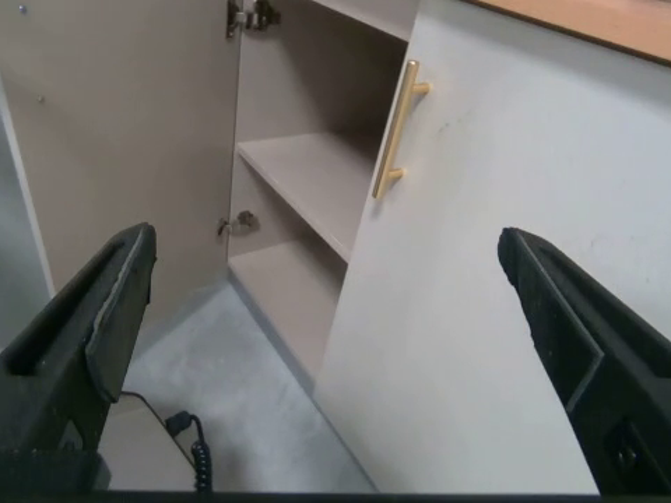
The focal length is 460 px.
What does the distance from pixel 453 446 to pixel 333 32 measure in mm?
711

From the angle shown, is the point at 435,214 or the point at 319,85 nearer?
the point at 435,214

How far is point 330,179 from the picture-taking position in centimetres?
81.5

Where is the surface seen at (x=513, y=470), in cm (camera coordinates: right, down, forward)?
(18.1, 22.4, 47.3)

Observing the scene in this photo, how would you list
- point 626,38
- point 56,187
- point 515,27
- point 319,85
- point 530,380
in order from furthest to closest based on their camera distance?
point 319,85
point 56,187
point 530,380
point 515,27
point 626,38

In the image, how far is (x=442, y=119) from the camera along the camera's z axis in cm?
44.0

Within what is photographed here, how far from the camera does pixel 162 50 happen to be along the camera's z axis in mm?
682

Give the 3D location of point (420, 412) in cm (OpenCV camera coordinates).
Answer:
(10.5, 20.3, 57.5)

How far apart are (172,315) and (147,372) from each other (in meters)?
0.162

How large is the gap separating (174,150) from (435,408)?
0.600 metres

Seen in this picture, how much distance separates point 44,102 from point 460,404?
2.286ft

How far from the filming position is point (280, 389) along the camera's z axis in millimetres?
939

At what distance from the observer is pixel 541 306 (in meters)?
0.110

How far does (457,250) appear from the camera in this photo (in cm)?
46.4

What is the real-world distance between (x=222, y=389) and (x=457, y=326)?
23.50 inches

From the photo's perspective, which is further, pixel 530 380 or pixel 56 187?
pixel 56 187

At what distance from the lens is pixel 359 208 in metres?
0.741

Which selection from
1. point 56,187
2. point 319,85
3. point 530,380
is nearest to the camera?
point 530,380

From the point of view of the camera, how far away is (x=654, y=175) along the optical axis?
1.025 feet

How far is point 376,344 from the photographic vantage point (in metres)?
0.616

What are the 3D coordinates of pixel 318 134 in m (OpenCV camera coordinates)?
(-0.037, -0.242, 0.946)

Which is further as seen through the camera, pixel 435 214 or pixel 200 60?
pixel 200 60

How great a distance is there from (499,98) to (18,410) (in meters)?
0.400
